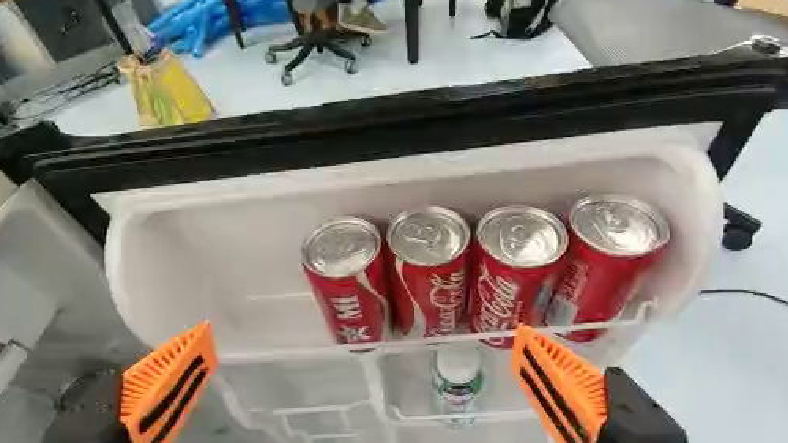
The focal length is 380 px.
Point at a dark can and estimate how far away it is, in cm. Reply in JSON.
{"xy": [620, 235], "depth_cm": 22.3}
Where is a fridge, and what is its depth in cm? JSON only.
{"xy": [199, 213], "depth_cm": 27.0}
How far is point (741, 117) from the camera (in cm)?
21.4
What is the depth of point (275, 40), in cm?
268.0
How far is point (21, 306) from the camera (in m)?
0.333
